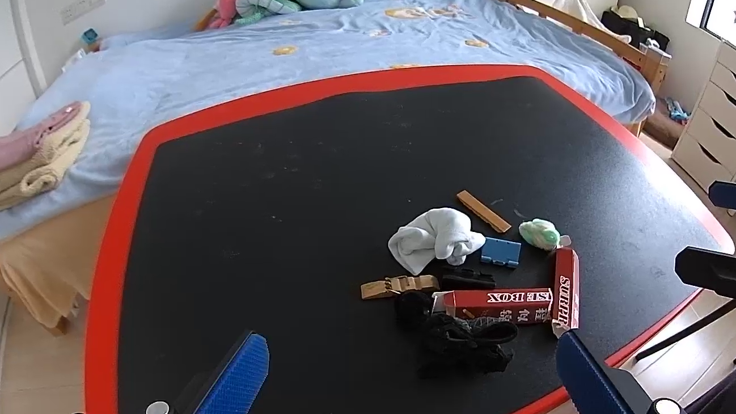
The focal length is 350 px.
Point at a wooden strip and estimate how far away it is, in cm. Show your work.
Pixel: (466, 199)
Edge pixels: (459, 193), (508, 231)
Size in the image = √((508 − 459)² + (231 − 193)²) = 62 px
Actual size ≈ 5.9 cm
Depth = focal length × actual size / size in the image = 350 × 5.9 / 62 = 33.3 cm
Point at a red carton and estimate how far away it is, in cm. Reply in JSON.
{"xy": [516, 306], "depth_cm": 24.1}
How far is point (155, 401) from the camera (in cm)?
18.4
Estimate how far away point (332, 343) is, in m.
0.232
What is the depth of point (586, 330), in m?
0.245
